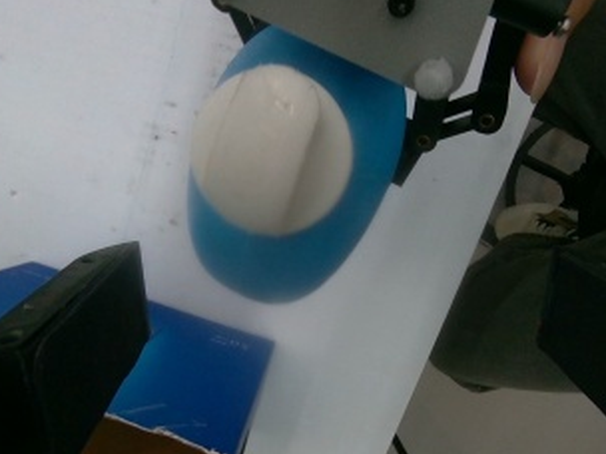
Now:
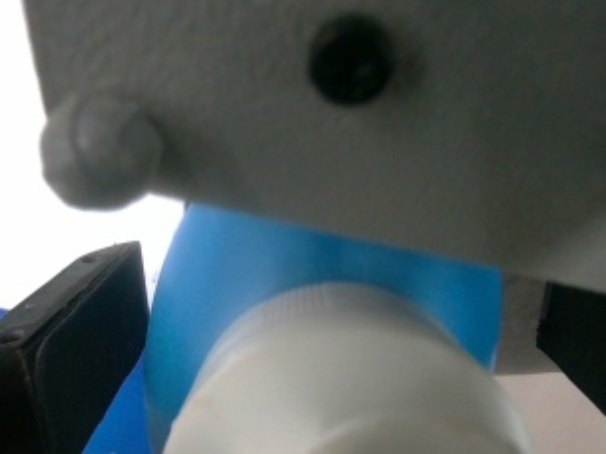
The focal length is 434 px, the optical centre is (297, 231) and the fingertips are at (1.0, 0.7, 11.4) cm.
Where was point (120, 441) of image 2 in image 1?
[165, 397]
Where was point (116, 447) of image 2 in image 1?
[163, 398]
